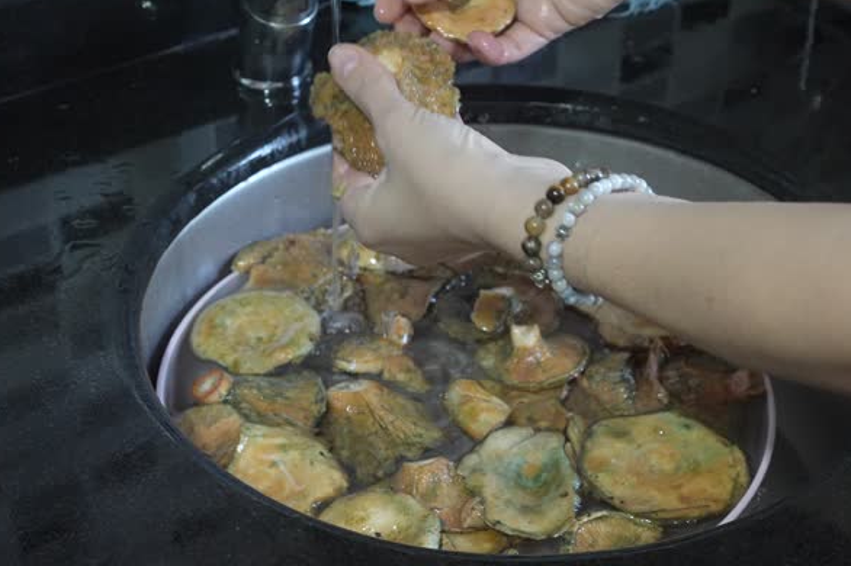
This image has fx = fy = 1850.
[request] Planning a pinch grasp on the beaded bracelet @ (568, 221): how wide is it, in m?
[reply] 0.062
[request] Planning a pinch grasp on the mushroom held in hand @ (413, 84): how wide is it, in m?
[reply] 0.077
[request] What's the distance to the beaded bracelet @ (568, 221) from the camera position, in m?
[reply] 0.852
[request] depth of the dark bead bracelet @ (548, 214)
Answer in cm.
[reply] 85.9
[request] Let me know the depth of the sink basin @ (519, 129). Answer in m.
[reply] 1.230
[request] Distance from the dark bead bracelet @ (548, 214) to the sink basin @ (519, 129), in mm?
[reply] 377
